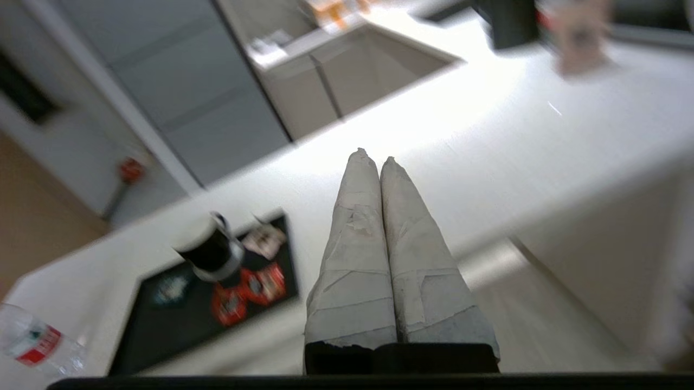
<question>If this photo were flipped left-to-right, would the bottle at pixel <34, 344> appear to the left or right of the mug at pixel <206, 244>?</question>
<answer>right</answer>
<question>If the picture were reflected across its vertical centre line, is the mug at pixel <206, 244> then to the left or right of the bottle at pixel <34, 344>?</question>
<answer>left</answer>
